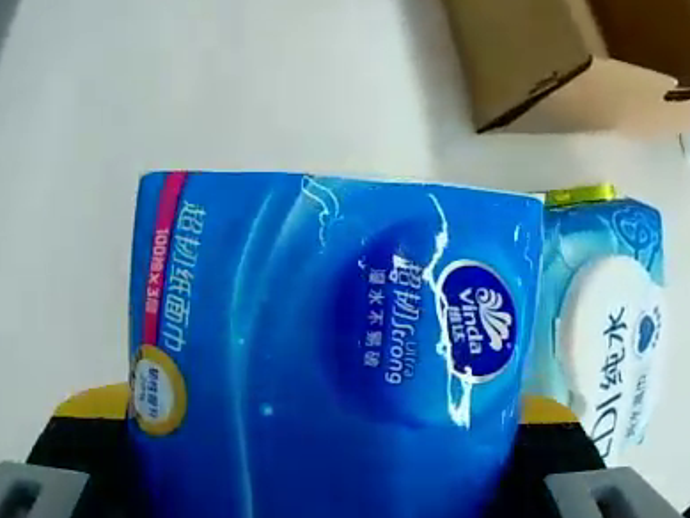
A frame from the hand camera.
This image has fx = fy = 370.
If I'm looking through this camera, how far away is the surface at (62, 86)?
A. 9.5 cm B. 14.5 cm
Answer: B
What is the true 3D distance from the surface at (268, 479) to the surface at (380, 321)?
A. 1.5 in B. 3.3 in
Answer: A
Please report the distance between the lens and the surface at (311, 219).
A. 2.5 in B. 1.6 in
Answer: A
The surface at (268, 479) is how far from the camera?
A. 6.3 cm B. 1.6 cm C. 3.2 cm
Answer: A
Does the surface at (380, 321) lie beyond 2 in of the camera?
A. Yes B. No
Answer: A
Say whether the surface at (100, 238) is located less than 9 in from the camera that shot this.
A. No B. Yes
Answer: B
